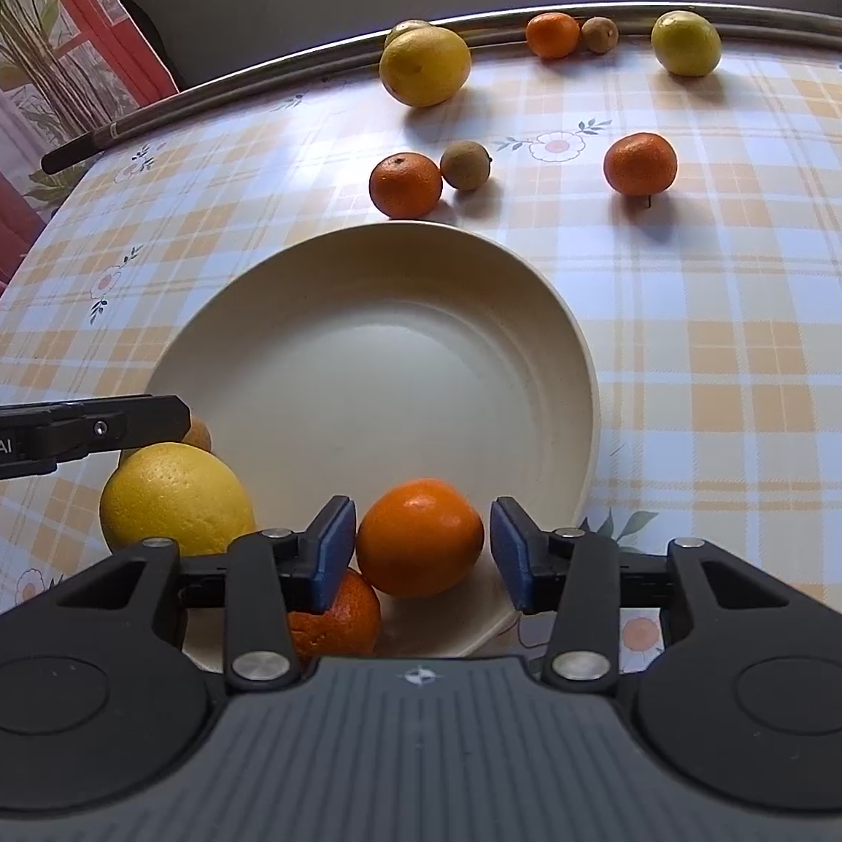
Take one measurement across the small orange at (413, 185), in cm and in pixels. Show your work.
Actual size: about 3.7 cm
Edges: (369, 185), (442, 185)
Size in the image = 442 - 369 = 73 px
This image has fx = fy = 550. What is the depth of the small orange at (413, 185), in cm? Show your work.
Distance = focal length * actual size / size in the image = 550 * 3.7 / 73 = 27.9 cm
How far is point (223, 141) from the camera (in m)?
0.415
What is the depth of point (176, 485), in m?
0.151
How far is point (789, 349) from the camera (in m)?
0.179
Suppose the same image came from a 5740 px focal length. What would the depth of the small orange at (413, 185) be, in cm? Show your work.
Distance = focal length * actual size / size in the image = 5740 * 3.7 / 73 = 290.9 cm
